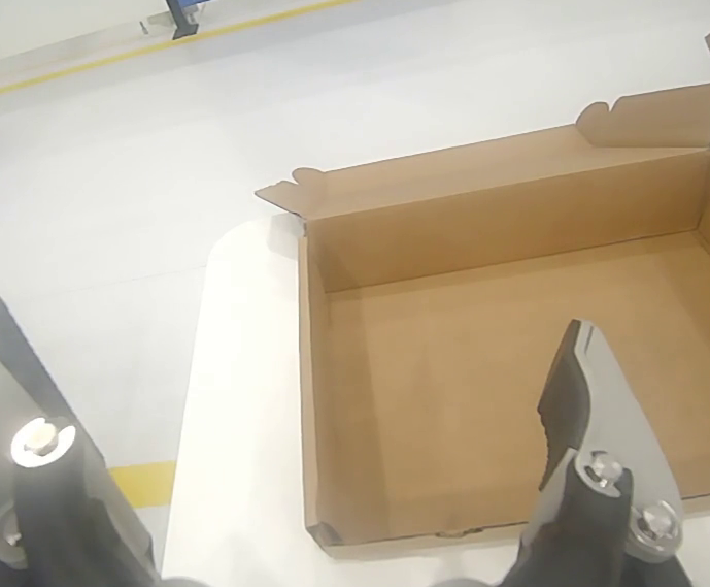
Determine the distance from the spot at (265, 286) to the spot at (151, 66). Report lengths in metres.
approximately 2.7 meters
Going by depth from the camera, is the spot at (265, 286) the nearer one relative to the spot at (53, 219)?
yes
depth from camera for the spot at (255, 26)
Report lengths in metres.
approximately 2.7 meters
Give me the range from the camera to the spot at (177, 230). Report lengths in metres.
approximately 1.7 meters
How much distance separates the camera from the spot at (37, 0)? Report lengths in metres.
approximately 2.6 meters
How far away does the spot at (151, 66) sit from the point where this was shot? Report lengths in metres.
approximately 2.6 meters
